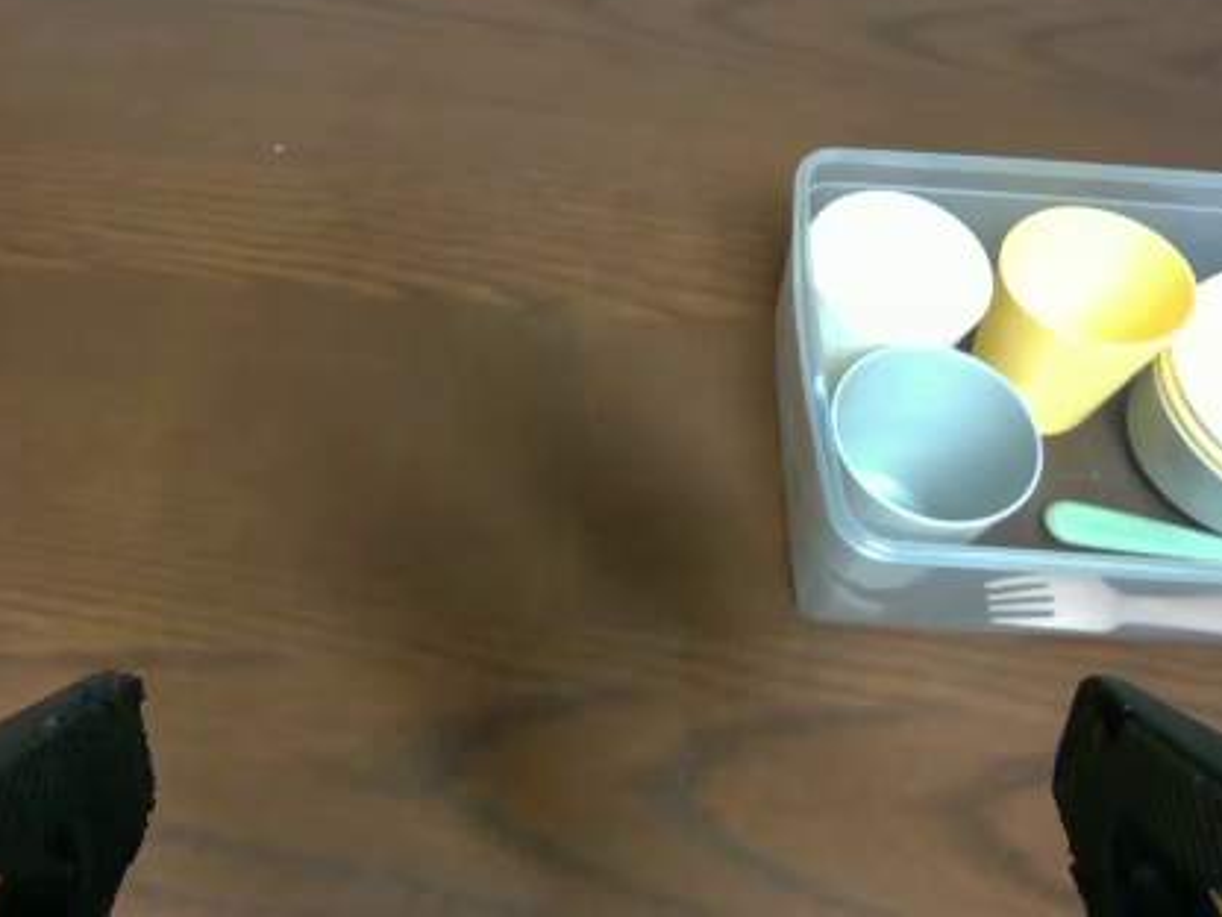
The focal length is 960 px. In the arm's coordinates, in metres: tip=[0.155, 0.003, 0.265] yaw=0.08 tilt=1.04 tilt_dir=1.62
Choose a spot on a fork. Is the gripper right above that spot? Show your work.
Fork: pixel (1058, 603)
Going straight down, the gripper lands: below the image
Offset right in the image ≈ 0.187 m
Offset up in the image ≈ 0.105 m
Image right, in the arm's axes = (cos(yaw), sin(yaw)) = (cos(0.08), sin(0.08)) = (0.997, 0.080)
Image up, in the arm's axes = (-sin(yaw), cos(yaw)) = (-0.080, 0.997)
Move = offset right × image right + offset up × image up = 0.187 × (0.997, 0.080) + 0.105 × (-0.080, 0.997) = (0.178, 0.120) m
New position = tip + move = (0.155, 0.003) + (0.178, 0.120) = (0.333, 0.123) m
Distance to move = √(0.178² + 0.120²) = 0.215 m
Lined up (within 0.02 m)? 0.215 ≥ 0.02, so no
